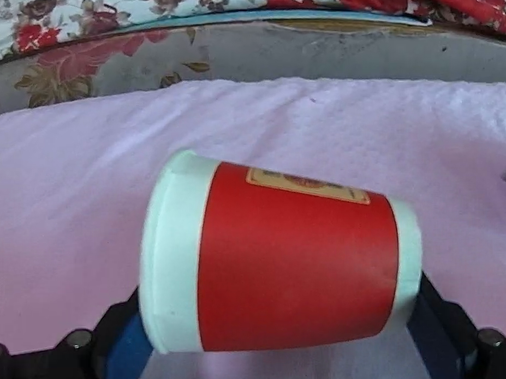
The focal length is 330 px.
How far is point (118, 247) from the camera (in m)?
0.147
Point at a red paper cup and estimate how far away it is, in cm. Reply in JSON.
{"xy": [254, 258], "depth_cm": 8.6}
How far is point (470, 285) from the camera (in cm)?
13.5
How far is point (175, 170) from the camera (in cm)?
9.5
